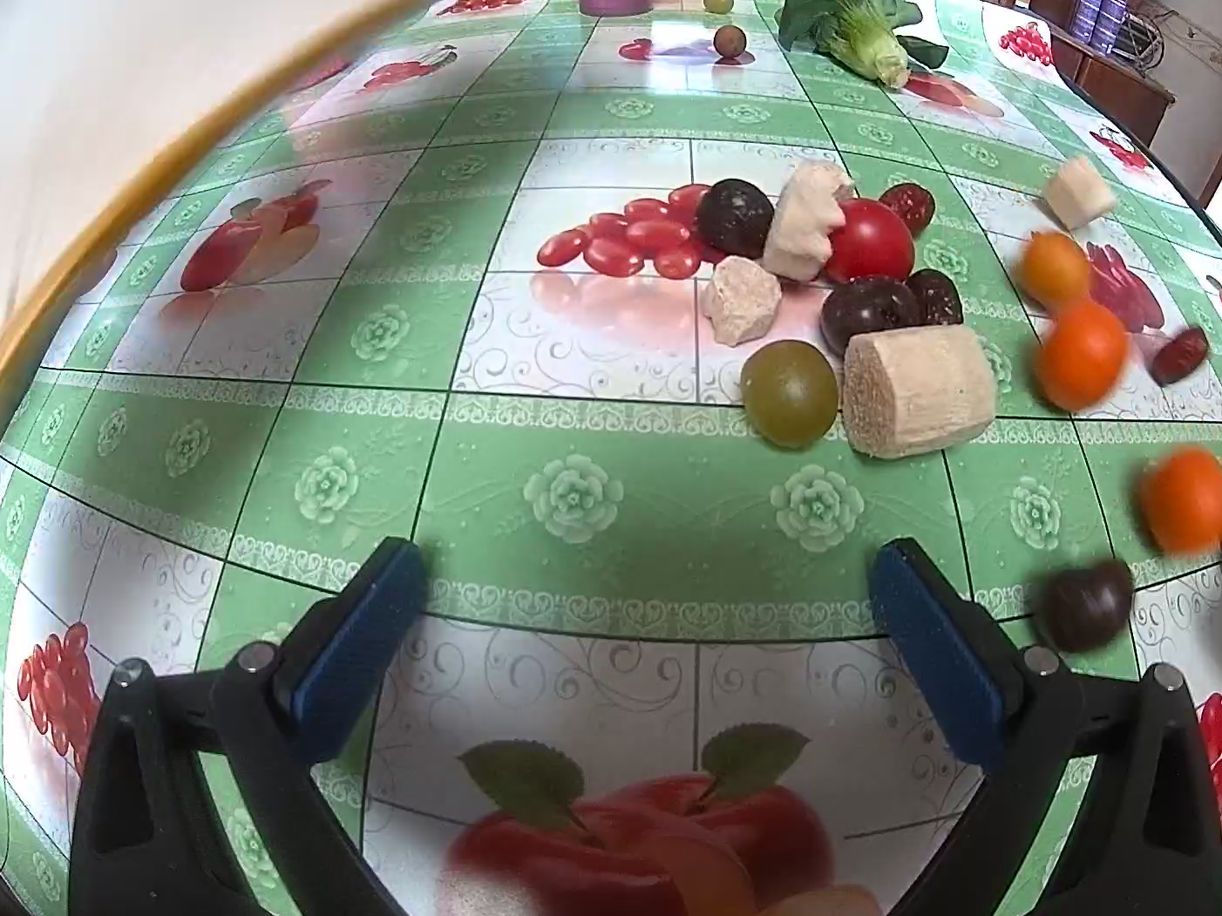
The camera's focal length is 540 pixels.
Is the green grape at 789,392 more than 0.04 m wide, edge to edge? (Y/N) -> N
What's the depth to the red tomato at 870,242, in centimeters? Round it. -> 14 cm
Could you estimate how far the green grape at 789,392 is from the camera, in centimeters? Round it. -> 12 cm
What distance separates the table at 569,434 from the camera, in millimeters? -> 133 mm
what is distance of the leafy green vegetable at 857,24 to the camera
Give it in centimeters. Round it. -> 27 cm
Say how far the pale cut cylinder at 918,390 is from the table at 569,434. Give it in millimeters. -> 84 mm
